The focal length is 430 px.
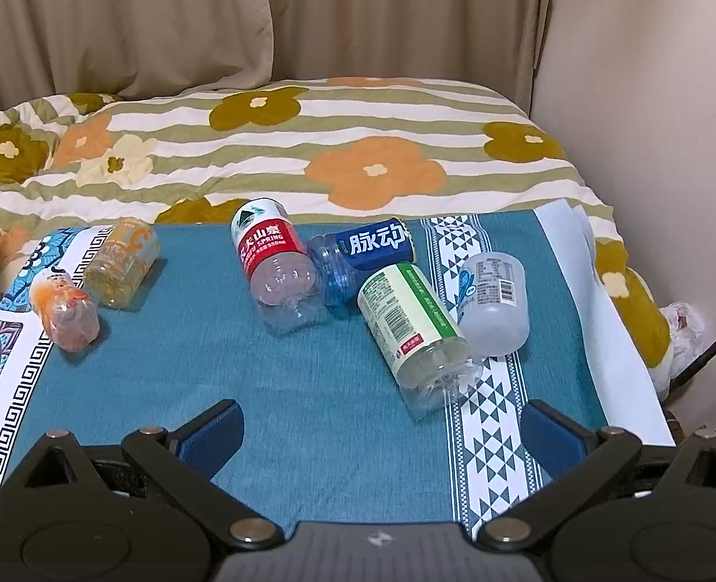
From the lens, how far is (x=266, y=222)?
38.6 cm

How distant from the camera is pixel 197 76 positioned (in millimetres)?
1292

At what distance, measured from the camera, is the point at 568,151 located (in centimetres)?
114.1

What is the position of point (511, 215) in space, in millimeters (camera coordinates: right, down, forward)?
(185, -92, 499)

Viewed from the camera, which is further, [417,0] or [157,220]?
[417,0]

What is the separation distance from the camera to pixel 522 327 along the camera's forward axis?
12.83 inches

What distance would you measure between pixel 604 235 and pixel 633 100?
44.7 centimetres

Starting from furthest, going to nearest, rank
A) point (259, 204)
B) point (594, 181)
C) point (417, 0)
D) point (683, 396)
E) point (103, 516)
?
point (417, 0), point (594, 181), point (683, 396), point (259, 204), point (103, 516)

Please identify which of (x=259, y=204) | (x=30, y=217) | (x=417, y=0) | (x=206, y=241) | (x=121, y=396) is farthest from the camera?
(x=417, y=0)

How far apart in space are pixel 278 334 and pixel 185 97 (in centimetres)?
110.7

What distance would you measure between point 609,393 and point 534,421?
0.214 m

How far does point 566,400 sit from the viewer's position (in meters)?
0.323

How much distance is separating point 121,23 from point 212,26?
1.244ft

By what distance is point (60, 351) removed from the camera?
36.3cm

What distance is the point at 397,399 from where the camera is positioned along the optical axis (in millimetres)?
334

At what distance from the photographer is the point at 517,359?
1.166ft

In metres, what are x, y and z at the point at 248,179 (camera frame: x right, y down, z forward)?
(-0.232, -0.234, 0.875)

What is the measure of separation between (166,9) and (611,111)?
53.60 inches

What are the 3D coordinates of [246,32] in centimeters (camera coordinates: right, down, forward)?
(-35.1, -79.3, 113.3)

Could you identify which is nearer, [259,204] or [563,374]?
[563,374]

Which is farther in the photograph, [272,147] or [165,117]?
[165,117]

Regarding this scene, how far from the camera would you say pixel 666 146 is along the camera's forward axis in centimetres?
71.0

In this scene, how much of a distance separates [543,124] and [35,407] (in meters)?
1.478
